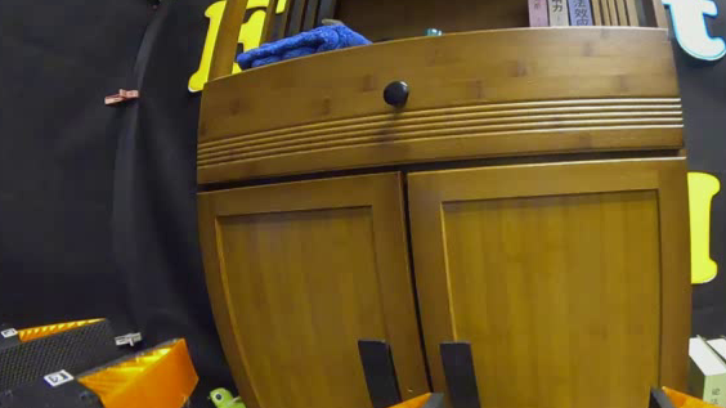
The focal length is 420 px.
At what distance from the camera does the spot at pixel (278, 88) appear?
46.9 centimeters.
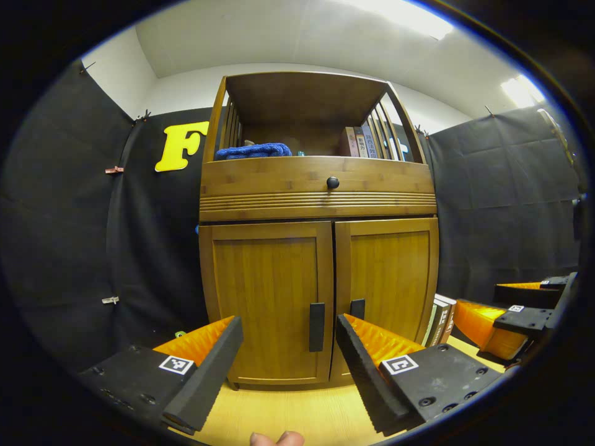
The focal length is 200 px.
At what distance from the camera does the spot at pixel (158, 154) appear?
80.8 centimeters.
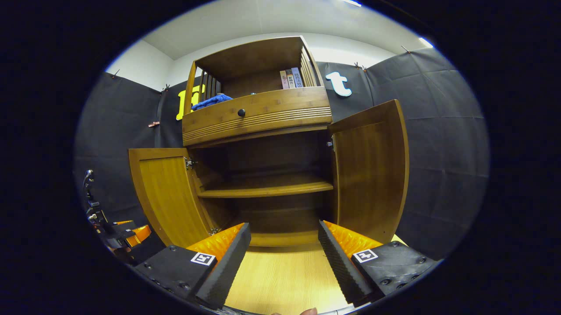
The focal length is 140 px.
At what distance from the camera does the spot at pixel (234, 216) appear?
82.1 centimeters.
